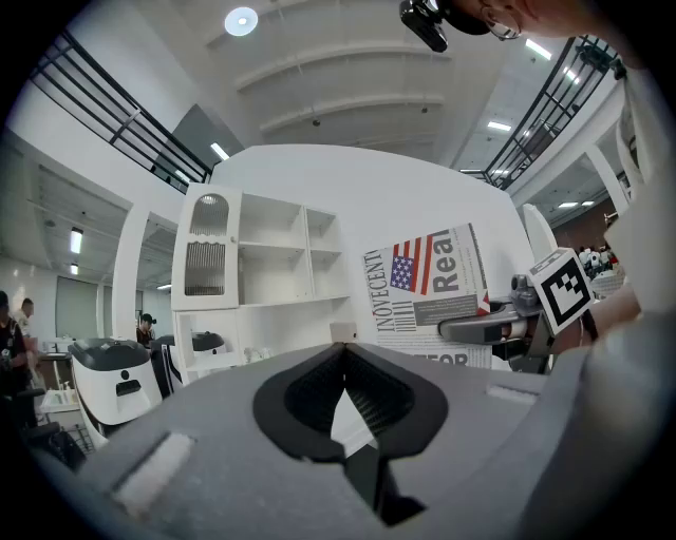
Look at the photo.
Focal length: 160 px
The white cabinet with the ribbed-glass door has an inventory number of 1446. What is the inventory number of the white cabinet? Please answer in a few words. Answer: Inventory number 1446
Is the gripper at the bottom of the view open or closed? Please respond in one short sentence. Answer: The tips of the gripper appear to be closed together.
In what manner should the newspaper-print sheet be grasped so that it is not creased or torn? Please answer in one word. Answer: Gently
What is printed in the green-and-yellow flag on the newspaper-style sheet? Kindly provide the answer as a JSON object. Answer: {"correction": "The flag is not green and yellow; it is red, white and blue.", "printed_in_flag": "white stars on a blue field, with red and white stripes"}
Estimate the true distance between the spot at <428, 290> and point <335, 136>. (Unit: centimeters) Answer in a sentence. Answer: Between the spot at <428, 290> and point <335, 136>, the distance is 422.2 cm.
